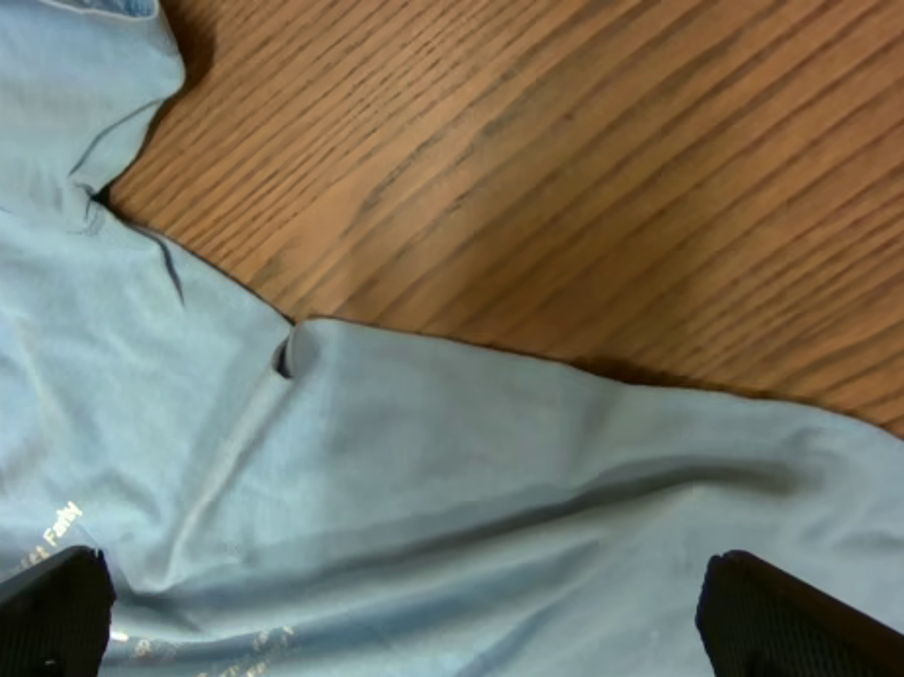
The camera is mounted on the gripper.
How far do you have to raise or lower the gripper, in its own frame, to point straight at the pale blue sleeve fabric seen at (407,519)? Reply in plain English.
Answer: For the arm to point straight at the pale blue sleeve fabric seen at (407,519), its up/down shift in the end effector's frame is 8.0 cm down.
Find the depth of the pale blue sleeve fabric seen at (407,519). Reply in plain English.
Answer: By my estimate, the pale blue sleeve fabric seen at (407,519) is 22.9 cm from the camera.
